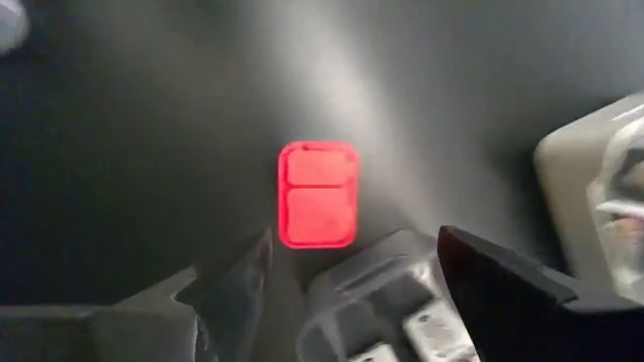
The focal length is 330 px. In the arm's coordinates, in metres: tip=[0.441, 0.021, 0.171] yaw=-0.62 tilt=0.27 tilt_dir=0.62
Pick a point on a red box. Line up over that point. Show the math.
Red box: at (318, 164)
Spot straight below the gripper: (333, 197)
Error right in the image ~ -0.009 m
Error up in the image ~ 0.019 m
Image right, in the arm's axes = (cos(yaw), sin(yaw)) = (cos(-0.62), sin(-0.62)) = (0.814, -0.581)
Image up, in the arm's axes = (-sin(yaw), cos(yaw)) = (0.581, 0.814)
Move = error right * image right + error up * image up = -0.009 * (0.814, -0.581) + 0.019 * (0.581, 0.814) = (0.004, 0.021) m
New position = tip + move = (0.441, 0.021) + (0.004, 0.021) = (0.445, 0.042) m
Distance to move = sqrt(0.004**2 + 0.021**2) = 0.021 m
Lined up before moving (within 0.02 m)? 0.021 >= 0.02, so no
